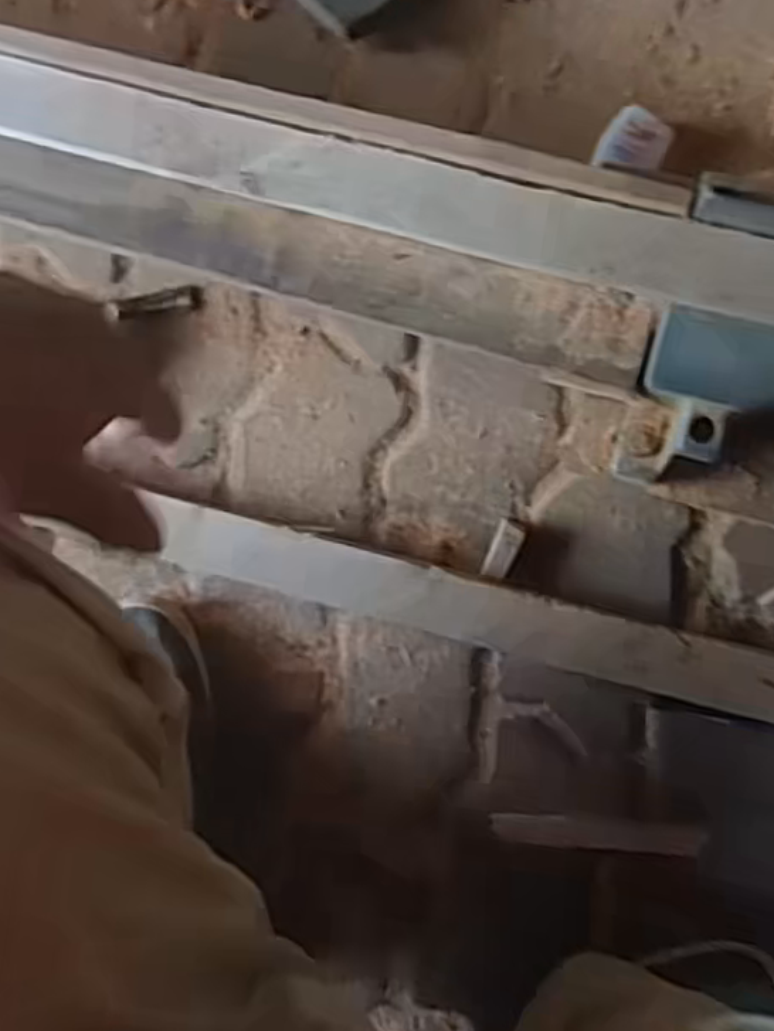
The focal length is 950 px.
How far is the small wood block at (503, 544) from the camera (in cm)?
66.8
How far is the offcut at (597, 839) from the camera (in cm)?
64.8
